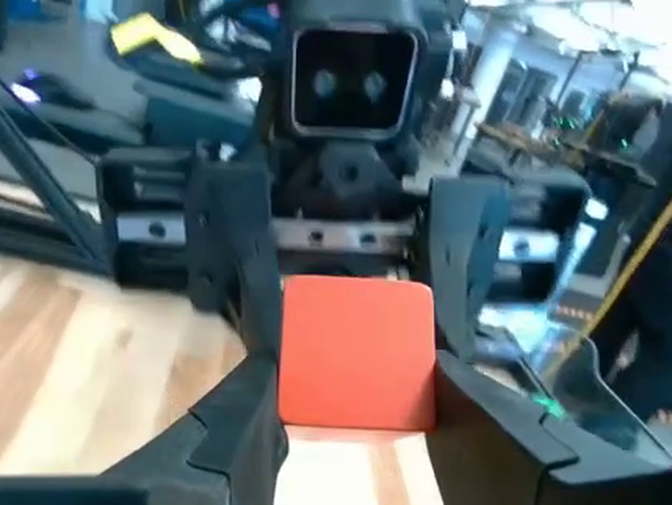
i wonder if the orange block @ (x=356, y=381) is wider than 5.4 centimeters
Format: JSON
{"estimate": false}
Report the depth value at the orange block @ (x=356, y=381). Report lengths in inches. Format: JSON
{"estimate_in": 3.9}
